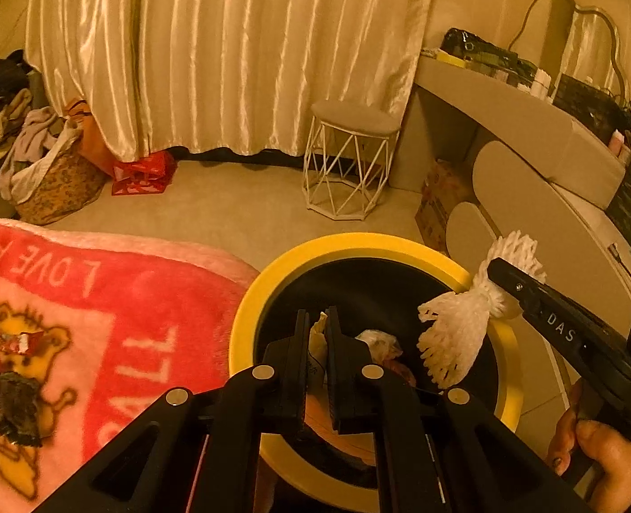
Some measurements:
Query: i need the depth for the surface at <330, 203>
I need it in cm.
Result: 123 centimeters from the camera.
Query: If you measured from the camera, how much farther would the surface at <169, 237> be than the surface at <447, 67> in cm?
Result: Approximately 25 centimeters.
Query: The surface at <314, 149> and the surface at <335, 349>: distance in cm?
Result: About 125 centimeters, straight-line.
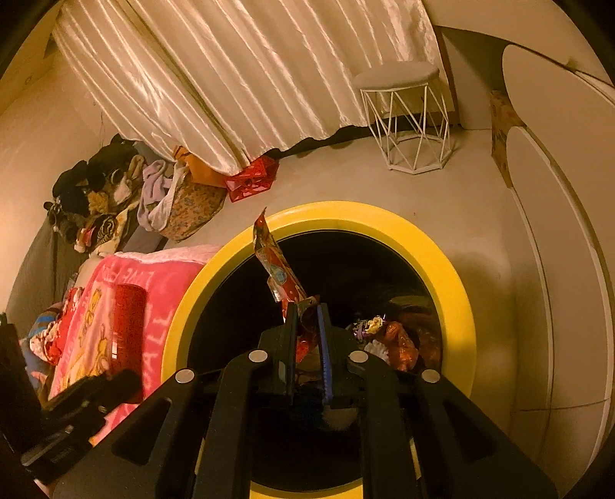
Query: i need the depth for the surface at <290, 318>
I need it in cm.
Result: 11 centimeters from the camera.
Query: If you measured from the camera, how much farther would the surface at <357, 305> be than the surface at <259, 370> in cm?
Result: Approximately 23 centimeters.
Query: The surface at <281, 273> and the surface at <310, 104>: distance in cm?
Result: About 118 centimeters, straight-line.
